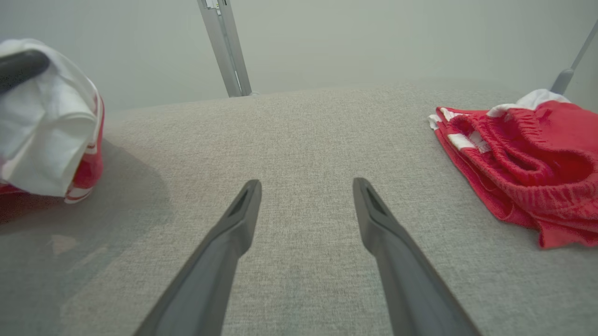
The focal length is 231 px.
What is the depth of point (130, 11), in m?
0.556
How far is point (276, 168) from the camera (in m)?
0.215
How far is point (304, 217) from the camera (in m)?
0.172
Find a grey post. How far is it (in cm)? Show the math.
Location: (224, 47)
Opposite edges: (213, 50), (240, 43)
Apparent size = √((240 − 213)² + (50 − 43)²) = 28 px
Actual size ≈ 7.6 cm
Distance = focal length × actual size / apparent size = 231 × 7.6 / 28 = 62.7 cm
